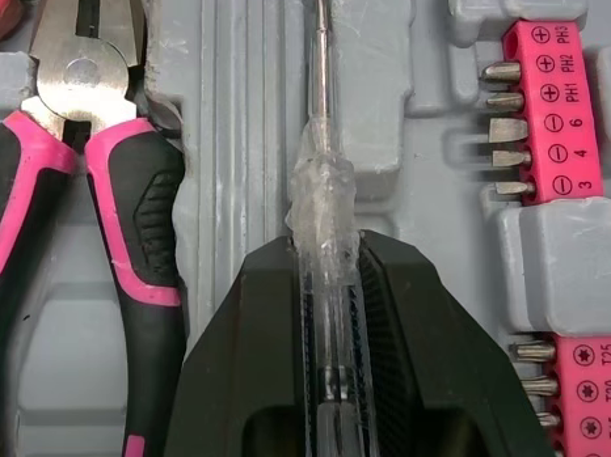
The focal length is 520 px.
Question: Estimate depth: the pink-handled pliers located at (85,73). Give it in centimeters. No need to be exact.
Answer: 12 centimeters

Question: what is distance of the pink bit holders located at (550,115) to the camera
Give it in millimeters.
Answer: 125 millimeters

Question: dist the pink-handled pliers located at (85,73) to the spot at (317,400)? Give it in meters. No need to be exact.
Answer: 0.09 meters

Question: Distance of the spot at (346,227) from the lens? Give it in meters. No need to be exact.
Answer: 0.10 meters

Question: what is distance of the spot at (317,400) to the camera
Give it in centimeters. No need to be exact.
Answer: 8 centimeters

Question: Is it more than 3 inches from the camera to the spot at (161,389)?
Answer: yes

